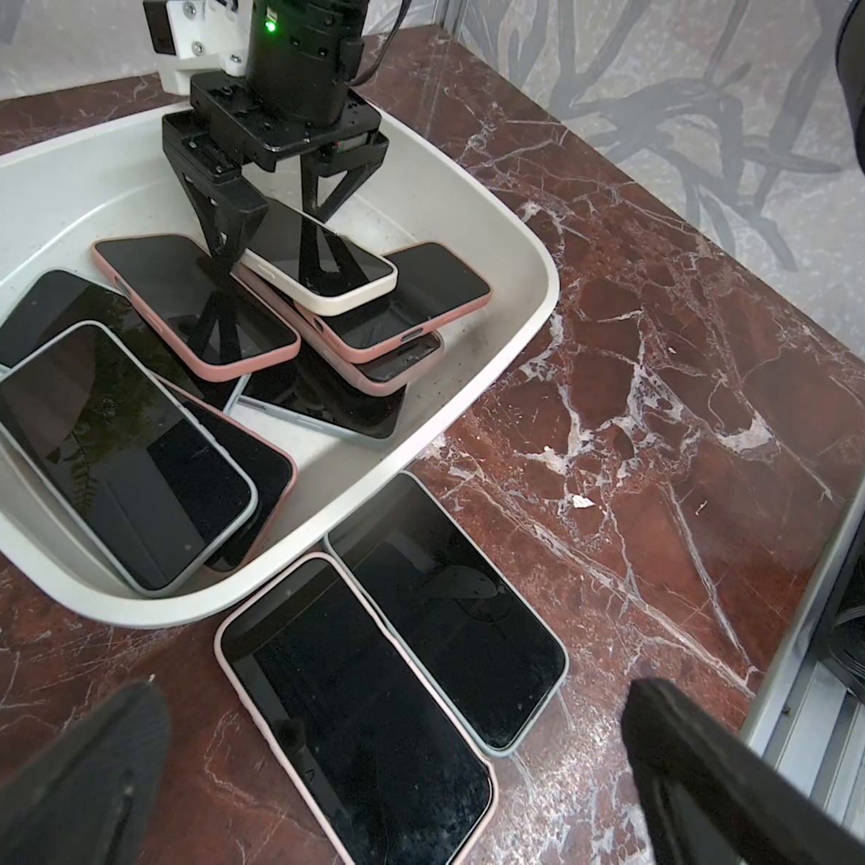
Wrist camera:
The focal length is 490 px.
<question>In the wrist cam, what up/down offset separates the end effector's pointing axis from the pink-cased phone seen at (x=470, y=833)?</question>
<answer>down by 6.9in</answer>
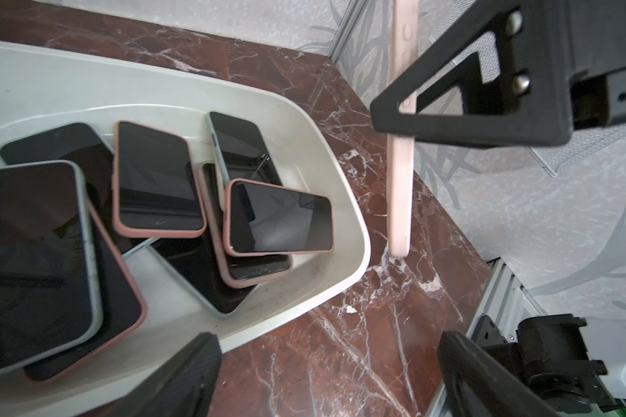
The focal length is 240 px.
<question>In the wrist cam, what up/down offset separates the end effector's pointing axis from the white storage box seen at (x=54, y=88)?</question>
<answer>up by 3.3in</answer>
